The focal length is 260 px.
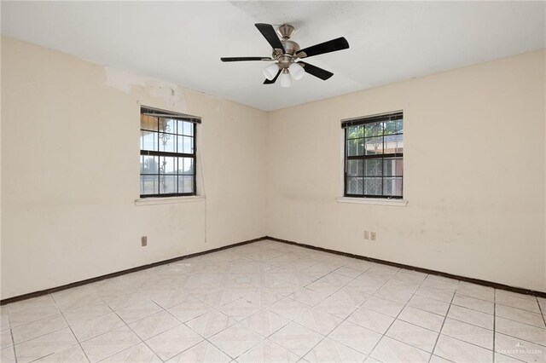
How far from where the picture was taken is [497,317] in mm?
2295

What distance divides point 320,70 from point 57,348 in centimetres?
301

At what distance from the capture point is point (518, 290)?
2773 mm

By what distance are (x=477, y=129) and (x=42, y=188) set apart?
473 centimetres

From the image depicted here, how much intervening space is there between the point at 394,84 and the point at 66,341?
437 cm

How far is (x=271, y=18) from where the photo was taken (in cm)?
218

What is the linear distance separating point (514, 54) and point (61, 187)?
497 cm

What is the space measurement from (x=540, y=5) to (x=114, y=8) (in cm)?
329

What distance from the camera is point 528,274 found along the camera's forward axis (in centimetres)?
274

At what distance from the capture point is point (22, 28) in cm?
237

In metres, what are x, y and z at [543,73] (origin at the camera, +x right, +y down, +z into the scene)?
(2.71, -1.08, 2.66)

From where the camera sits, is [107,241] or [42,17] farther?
[107,241]

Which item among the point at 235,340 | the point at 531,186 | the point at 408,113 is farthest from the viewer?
the point at 408,113

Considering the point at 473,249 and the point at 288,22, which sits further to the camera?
the point at 473,249

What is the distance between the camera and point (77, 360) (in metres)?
1.74

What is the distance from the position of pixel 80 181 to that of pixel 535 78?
16.2 feet

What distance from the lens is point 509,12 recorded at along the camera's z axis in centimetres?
210

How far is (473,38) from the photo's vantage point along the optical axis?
249cm

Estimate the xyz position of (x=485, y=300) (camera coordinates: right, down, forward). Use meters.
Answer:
(2.10, 1.17, 2.61)

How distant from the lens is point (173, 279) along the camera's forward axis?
10.3ft

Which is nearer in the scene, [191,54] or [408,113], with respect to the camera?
[191,54]

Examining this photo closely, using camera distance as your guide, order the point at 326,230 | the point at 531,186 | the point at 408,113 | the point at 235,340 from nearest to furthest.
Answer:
the point at 235,340 < the point at 531,186 < the point at 408,113 < the point at 326,230

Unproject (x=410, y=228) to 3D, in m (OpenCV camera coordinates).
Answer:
(1.82, 0.62, 3.50)
